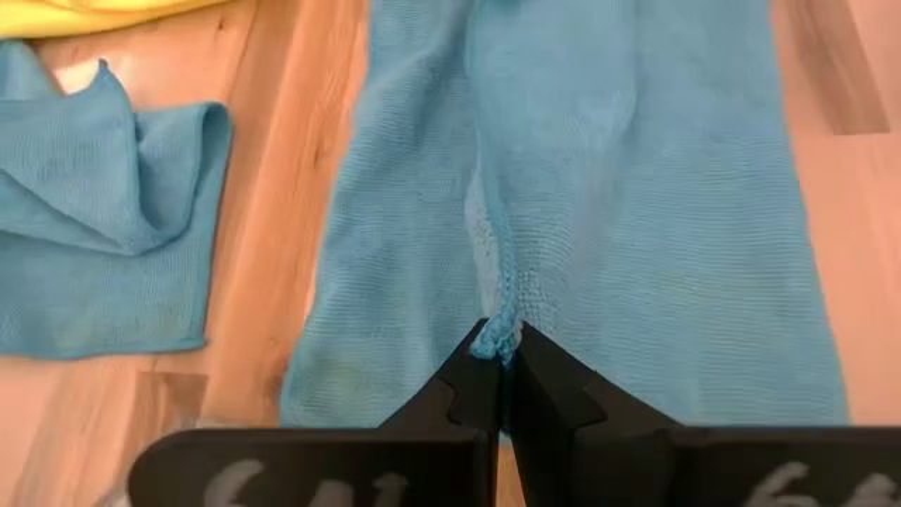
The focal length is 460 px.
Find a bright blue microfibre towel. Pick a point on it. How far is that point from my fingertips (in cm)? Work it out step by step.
Where the fingertips would meet: pixel (496, 338), depth ≈ 11.0 cm
Bright blue microfibre towel: pixel (568, 197), depth ≈ 19.8 cm
Forward = object depth - fingertip depth = 19.8 - 11.0 = 8.8 cm
Right of the fingertips ≈ 3.9 cm
Down from the fingertips ≈ -4.5 cm
Total distance = sqrt(forward^2 + right^2 + down^2) = sqrt(8.8^2 + 3.9^2 + (-4.5)^2) = 10.6 cm
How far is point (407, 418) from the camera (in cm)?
6.1
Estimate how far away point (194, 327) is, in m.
0.225
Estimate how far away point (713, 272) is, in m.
0.185
